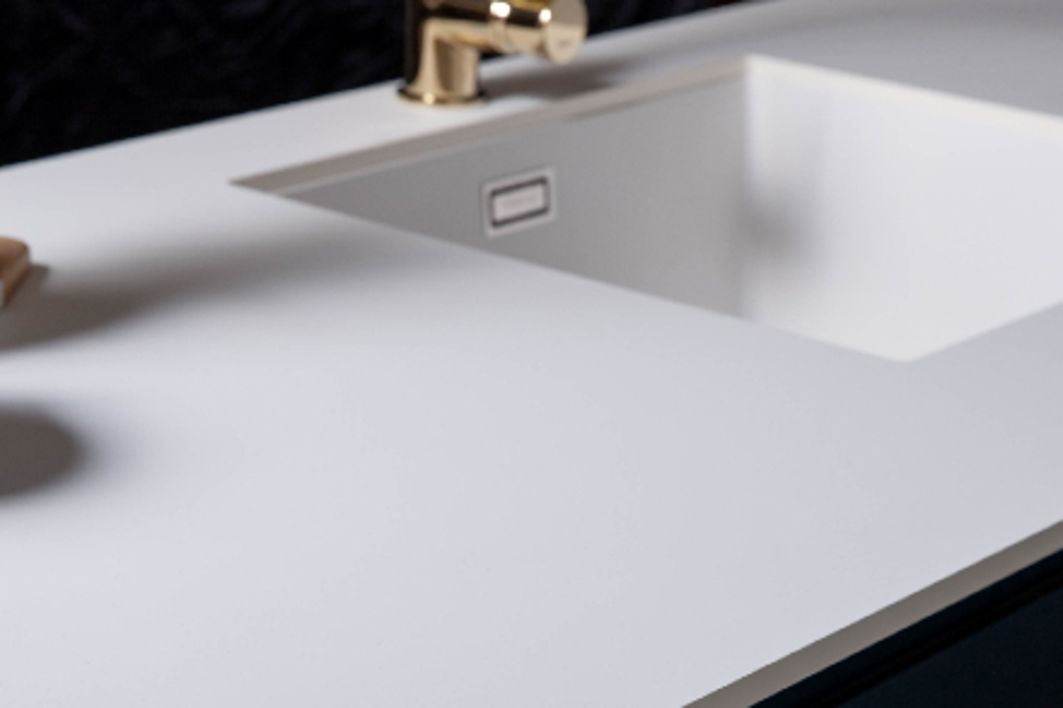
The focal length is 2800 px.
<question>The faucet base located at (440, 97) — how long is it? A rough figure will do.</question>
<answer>6 cm.</answer>
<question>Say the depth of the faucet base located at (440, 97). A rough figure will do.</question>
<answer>182 cm.</answer>
